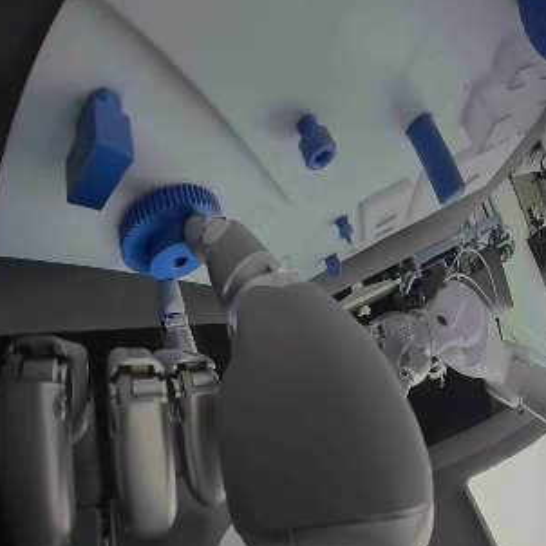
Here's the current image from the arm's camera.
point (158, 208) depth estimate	101 mm
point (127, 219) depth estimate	104 mm
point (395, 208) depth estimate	237 mm
